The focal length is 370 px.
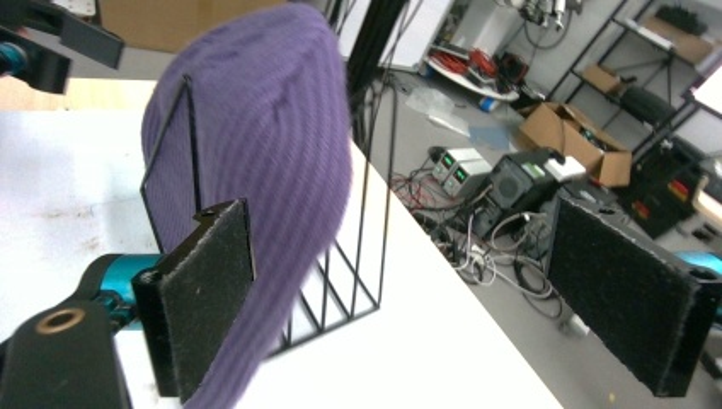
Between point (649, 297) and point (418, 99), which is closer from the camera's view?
point (649, 297)

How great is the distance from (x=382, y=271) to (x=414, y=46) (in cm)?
216.6

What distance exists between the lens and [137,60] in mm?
1651

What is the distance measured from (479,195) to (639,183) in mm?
1452

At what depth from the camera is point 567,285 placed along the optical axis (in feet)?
0.31

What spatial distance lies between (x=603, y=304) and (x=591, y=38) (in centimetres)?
321.8

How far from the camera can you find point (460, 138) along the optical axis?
2264 millimetres

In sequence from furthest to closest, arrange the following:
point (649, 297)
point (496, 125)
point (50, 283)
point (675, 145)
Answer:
point (496, 125)
point (675, 145)
point (50, 283)
point (649, 297)

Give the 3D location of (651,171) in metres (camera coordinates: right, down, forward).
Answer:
(1.753, -0.195, 2.217)

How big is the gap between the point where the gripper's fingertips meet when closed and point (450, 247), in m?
1.39

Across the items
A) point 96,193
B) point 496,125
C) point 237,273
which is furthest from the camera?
point 496,125

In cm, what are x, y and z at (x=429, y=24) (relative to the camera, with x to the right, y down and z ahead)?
(40.9, -106.3, 219.3)

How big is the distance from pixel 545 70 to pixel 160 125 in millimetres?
3242

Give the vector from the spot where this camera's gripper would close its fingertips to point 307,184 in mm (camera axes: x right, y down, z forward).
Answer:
(-31, -14, 37)

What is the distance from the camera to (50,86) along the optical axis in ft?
0.71

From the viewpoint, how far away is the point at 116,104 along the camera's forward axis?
0.44 metres

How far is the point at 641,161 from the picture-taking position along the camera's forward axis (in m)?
2.29

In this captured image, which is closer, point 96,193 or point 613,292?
point 613,292

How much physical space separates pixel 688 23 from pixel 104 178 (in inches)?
125.02

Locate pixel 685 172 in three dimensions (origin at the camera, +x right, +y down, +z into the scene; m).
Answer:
(1.827, -0.172, 2.069)

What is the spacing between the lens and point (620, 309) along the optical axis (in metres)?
0.08

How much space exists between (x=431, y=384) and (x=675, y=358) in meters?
0.28

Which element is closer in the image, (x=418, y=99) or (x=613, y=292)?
(x=613, y=292)

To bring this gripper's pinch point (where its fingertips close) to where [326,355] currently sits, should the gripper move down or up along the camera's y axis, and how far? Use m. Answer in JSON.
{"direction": "down", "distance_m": 0.116}

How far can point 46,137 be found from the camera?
1.136 ft

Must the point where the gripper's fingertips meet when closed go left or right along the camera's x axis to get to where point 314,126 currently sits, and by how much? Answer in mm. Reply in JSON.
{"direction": "left", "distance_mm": 28}

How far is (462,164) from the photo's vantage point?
170.3cm
